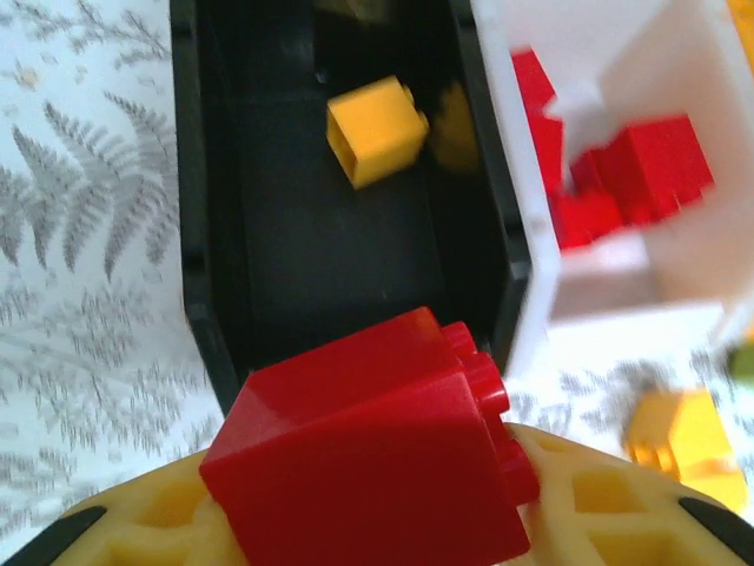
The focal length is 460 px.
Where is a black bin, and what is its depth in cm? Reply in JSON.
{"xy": [299, 260], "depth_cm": 23.3}
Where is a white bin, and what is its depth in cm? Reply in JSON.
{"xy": [666, 288], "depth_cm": 24.1}
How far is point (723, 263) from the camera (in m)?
0.207
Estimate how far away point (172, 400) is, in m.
0.213
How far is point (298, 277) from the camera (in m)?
0.230
